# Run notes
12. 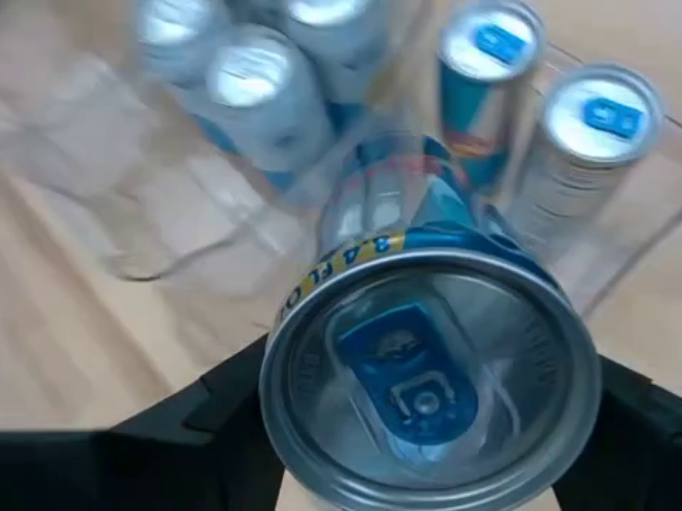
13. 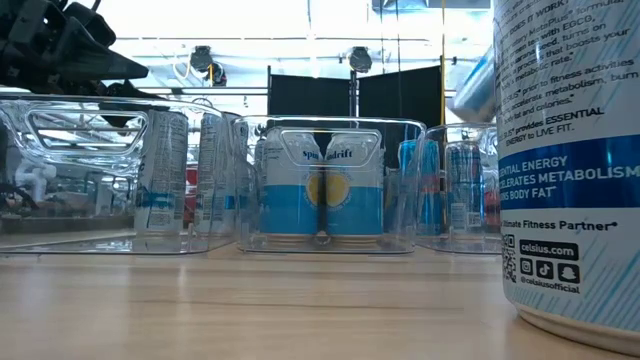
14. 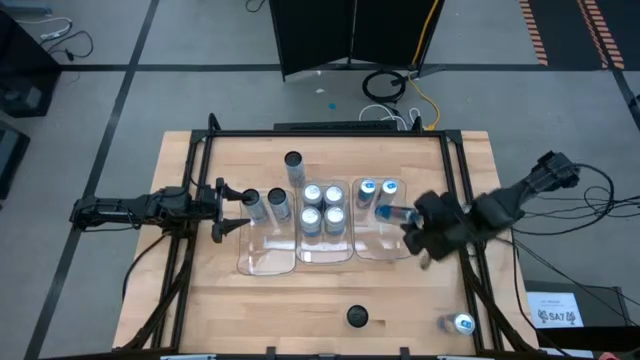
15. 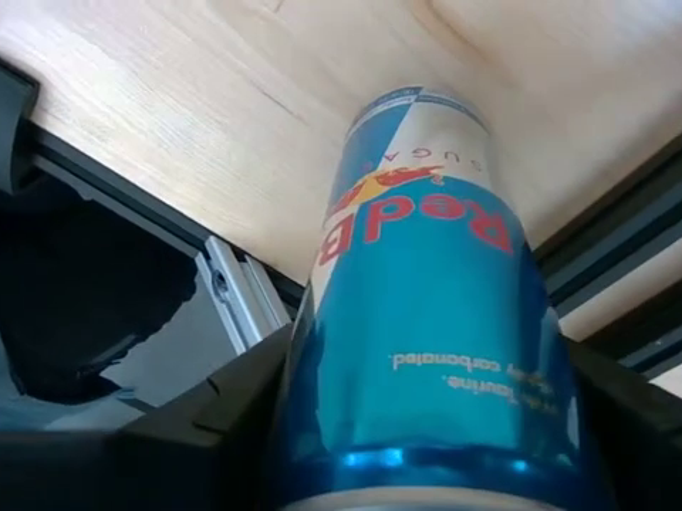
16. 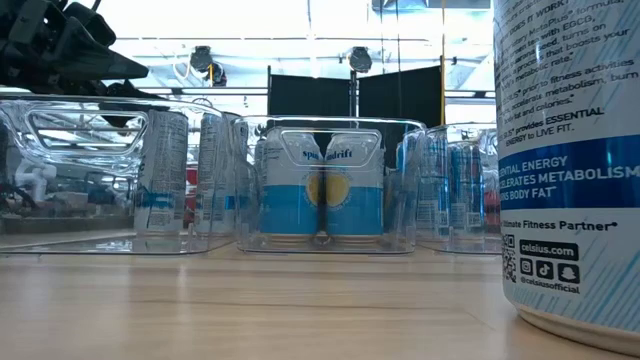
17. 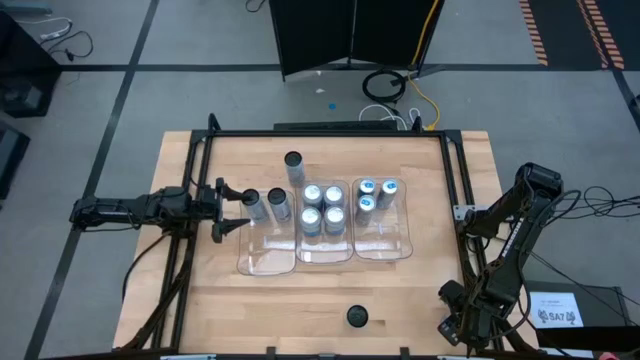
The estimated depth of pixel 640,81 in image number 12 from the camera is 19.4 cm.
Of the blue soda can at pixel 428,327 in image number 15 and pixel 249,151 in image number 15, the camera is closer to the blue soda can at pixel 428,327 in image number 15.
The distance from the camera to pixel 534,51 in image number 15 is 13.9 cm.
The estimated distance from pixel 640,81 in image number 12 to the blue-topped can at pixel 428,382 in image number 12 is 19.4 cm.
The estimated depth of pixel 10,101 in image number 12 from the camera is 48.2 cm.
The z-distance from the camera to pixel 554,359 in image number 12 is 7.0 cm.
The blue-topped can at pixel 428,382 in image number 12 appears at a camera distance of 7.4 cm.
